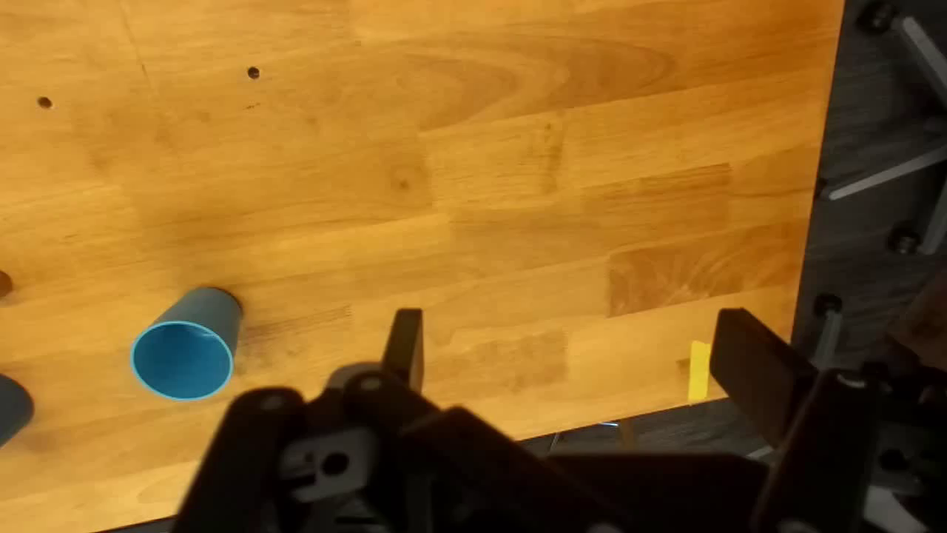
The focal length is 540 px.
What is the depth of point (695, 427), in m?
1.677
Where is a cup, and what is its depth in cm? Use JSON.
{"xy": [182, 350], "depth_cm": 48.5}
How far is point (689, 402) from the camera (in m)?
0.654
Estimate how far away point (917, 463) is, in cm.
11.2
